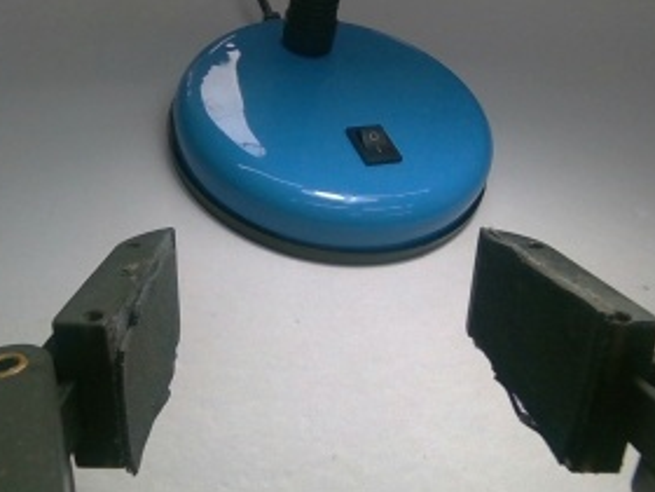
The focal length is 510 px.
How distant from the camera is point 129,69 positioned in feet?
0.800

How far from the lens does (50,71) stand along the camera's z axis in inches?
9.10

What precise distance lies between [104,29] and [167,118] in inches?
3.29

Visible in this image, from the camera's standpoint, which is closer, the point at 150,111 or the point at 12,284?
the point at 12,284

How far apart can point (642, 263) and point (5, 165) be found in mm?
262

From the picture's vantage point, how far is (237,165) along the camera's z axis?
0.184m

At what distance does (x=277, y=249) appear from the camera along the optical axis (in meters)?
0.189

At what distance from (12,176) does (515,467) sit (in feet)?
0.663

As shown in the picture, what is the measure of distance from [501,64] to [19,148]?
10.38 inches

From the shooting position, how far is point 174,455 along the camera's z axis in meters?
0.135

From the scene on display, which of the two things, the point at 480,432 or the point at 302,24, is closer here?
the point at 480,432

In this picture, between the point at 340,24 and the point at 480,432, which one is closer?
the point at 480,432

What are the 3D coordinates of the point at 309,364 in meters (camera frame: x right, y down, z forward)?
(-0.006, 0.038, 0.162)

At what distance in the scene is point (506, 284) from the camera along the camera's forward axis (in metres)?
0.092

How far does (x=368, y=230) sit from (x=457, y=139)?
6.1 cm

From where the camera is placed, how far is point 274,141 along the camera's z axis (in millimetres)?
193

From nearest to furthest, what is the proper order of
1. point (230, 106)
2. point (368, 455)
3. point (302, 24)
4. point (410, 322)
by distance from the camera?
point (368, 455) < point (410, 322) < point (230, 106) < point (302, 24)

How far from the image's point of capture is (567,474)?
0.513ft

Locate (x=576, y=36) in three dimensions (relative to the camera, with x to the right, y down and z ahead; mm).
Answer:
(162, -138, 355)

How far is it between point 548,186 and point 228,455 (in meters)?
0.188

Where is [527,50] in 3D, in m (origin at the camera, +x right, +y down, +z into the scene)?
(0.122, -0.120, 0.330)

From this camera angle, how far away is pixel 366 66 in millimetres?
235

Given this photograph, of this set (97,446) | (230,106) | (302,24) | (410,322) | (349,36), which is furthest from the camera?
(349,36)
